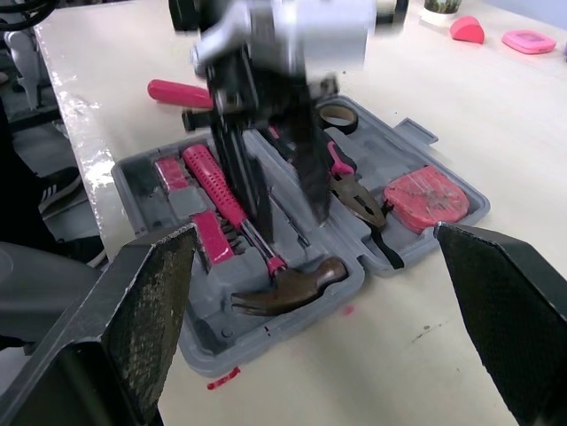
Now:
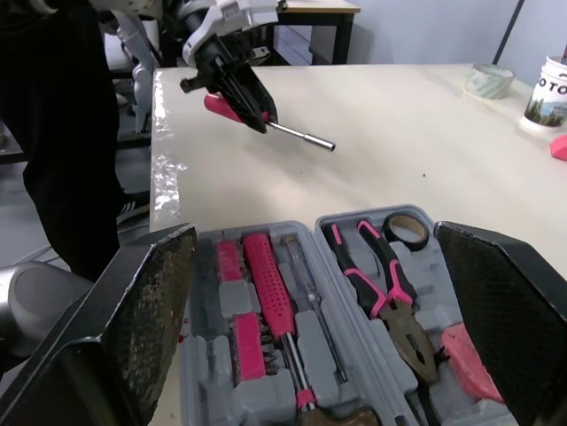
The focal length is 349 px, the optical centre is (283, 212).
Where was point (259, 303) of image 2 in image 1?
[212, 202]
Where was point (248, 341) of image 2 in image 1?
[210, 233]
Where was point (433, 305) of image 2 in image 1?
[372, 171]
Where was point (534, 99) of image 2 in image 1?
out of view
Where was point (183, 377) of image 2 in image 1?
hidden
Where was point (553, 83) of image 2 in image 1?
out of view
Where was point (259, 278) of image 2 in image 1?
[206, 181]
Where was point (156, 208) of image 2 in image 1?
[80, 146]
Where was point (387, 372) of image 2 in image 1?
[343, 227]
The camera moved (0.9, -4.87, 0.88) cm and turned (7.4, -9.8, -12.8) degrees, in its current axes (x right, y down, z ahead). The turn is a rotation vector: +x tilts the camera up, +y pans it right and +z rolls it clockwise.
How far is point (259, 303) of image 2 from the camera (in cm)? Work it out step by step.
Same point in image 1: (212, 202)
Lens distortion: small
Corrected for the turn = (212, 202) rotated by (-7.4, 9.8, 12.8) degrees = (271, 238)
Parallax in y = 238 − 303 = -65 px
Pixels from centre = 238 − 212 = 26 px
Depth = (focal length × move down − pixels from centre × move ahead) / parallax = (349 × (-4.87) − 26 × 0.88) / (-65) = (-1699.63 − 22.88) / (-65) = -1722.51 / (-65) = 26.5 cm
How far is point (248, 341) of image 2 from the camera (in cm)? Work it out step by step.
Same point in image 1: (210, 233)
Lens distortion: small
Corrected for the turn = (210, 233) rotated by (-7.4, 9.8, 12.8) degrees = (262, 268)
Parallax in y = 268 − 341 = -73 px
Pixels from centre = 268 − 212 = 56 px
Depth = (focal length × move down − pixels from centre × move ahead) / parallax = (349 × (-4.87) − 56 × 0.88) / (-73) = (-1699.63 − 49.28) / (-73) = -1748.91 / (-73) = 24.0 cm
